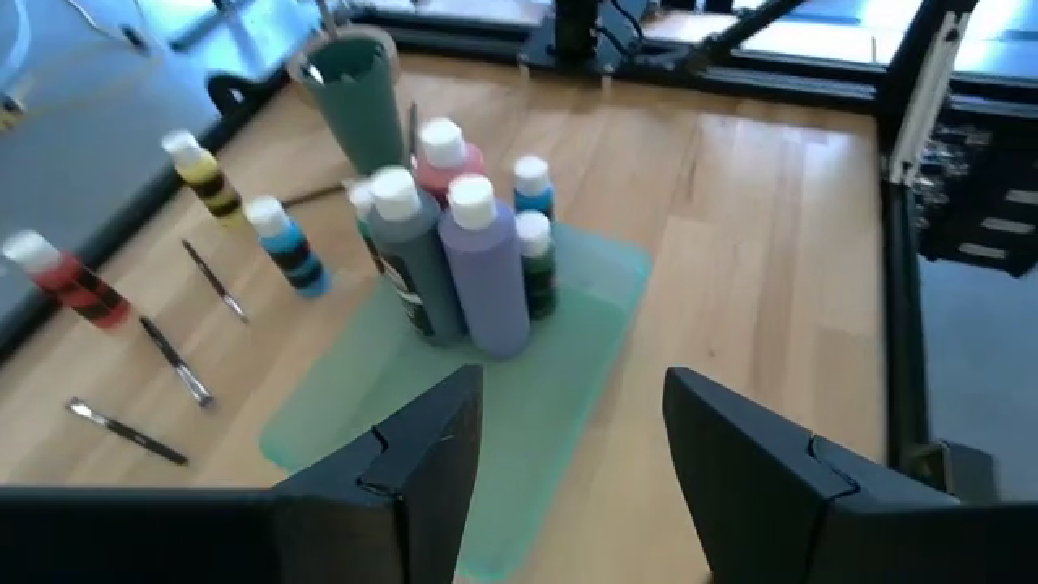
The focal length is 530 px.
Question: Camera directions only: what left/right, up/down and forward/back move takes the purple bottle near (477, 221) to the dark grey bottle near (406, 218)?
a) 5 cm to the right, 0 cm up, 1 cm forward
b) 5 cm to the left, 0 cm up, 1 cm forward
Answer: b

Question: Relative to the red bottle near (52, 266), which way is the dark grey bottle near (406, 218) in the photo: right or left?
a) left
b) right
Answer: b

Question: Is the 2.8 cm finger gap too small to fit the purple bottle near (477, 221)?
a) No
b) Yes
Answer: b

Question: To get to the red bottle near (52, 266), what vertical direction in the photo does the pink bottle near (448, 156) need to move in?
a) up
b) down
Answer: b

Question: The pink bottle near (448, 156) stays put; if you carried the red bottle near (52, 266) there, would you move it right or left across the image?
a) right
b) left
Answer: a

